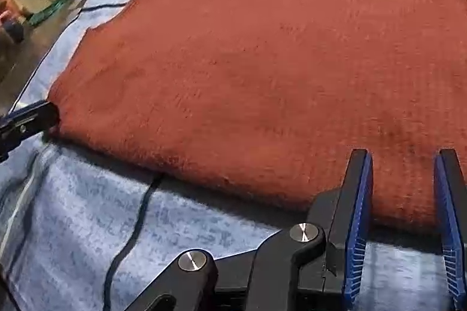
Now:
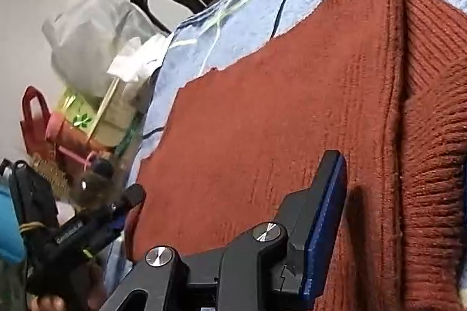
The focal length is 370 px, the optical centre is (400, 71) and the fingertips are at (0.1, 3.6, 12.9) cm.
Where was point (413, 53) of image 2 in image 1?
out of view
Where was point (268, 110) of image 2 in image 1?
[293, 15]
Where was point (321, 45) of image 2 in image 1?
out of view
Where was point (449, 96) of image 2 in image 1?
out of view
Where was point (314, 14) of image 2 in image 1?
out of view
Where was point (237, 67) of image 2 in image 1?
out of view
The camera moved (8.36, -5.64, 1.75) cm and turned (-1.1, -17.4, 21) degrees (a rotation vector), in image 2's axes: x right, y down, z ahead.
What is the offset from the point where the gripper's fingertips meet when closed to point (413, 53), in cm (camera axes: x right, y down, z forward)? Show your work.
In image 1: out of view, so can't triangulate
Depth ≈ 17.0 cm
Right of the camera = (x - centre x) * depth / focal length = (413 - 400) * 17.0 / 370 = 0.6 cm
Down from the camera = (y - centre y) * depth / focal length = (53 - 71) * 17.0 / 370 = -0.8 cm
Offset = (right, down, depth) - fingertips = (0.6, -0.8, 17.0) - (0.1, 3.6, 12.9) = (0.5, -4.4, 4.1) cm
Would closing now pinch that exact spot? no
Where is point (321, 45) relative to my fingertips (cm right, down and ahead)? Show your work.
In image 1: out of view, so can't triangulate
Depth ≈ 22.5 cm
Right of the camera = (x - centre x) * depth / focal length = (321 - 400) * 22.5 / 370 = -4.8 cm
Down from the camera = (y - centre y) * depth / focal length = (45 - 71) * 22.5 / 370 = -1.6 cm
Offset = (right, down, depth) - fingertips = (-4.8, -1.6, 22.5) - (0.1, 3.6, 12.9) = (-4.9, -5.2, 9.6) cm
Would closing now pinch that exact spot? no
